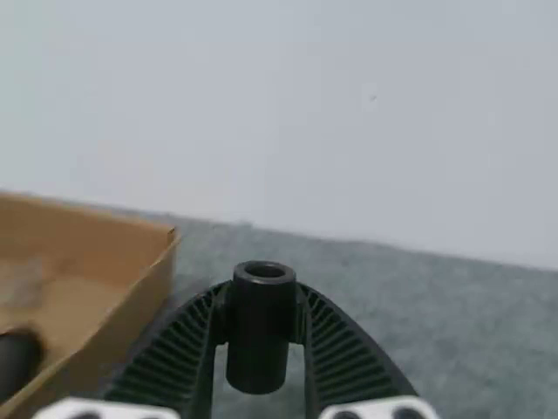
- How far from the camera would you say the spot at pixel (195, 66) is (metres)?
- 0.307 m.
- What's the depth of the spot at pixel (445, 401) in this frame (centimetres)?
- 17.6 cm.
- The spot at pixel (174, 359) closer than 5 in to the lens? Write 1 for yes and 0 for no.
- 1
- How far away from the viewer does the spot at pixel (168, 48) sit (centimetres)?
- 30.2 cm.
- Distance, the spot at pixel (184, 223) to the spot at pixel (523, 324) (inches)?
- 10.3 in.
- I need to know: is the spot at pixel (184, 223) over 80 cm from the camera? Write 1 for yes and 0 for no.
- 0
